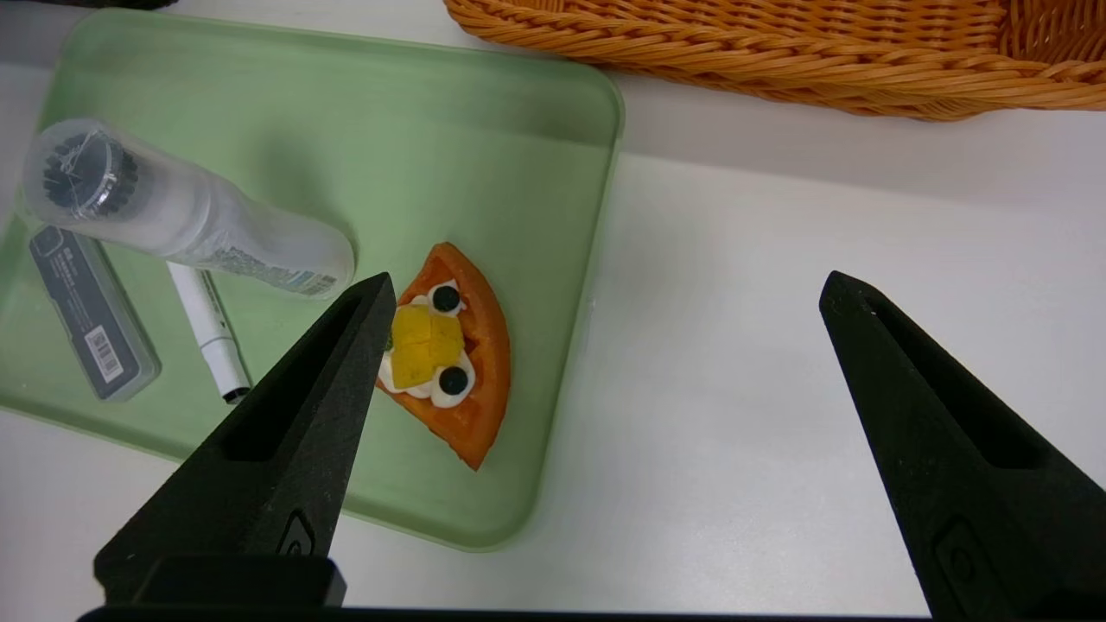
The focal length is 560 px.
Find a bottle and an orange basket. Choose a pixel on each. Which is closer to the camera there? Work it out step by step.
Bottle: pixel (109, 188), depth ≈ 18.3 cm
Orange basket: pixel (923, 59), depth ≈ 20.8 cm
Depths: 18.3 < 20.8
Closer to the camera: bottle
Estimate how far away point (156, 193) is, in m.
0.20
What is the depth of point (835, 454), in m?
0.28
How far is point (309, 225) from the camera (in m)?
0.29
